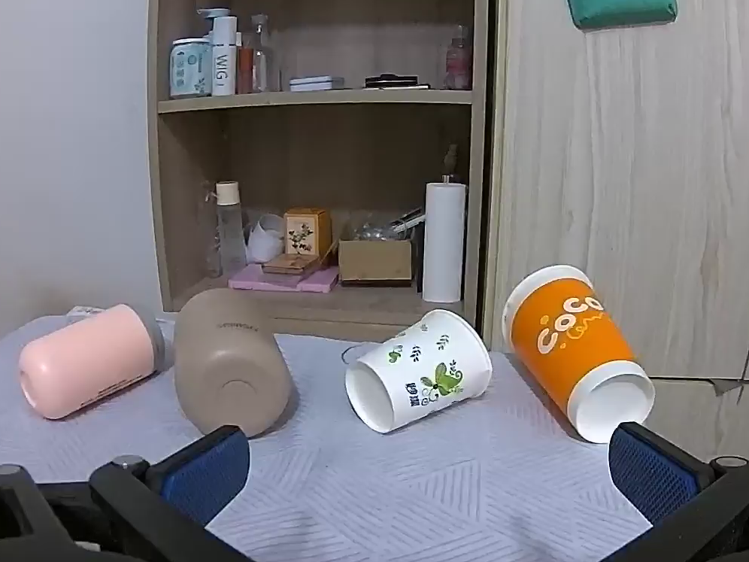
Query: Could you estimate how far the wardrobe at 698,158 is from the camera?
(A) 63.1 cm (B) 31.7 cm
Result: (A)
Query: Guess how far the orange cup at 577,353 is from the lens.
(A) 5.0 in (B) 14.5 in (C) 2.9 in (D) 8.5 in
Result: (B)
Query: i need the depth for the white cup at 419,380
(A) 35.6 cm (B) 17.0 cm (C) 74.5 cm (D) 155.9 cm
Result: (A)
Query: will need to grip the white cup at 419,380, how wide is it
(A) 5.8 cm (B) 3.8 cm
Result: (A)
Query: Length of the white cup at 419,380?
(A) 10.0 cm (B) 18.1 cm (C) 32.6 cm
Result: (A)
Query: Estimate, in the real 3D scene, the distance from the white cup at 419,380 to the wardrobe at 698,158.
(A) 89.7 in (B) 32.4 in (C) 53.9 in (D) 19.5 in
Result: (D)
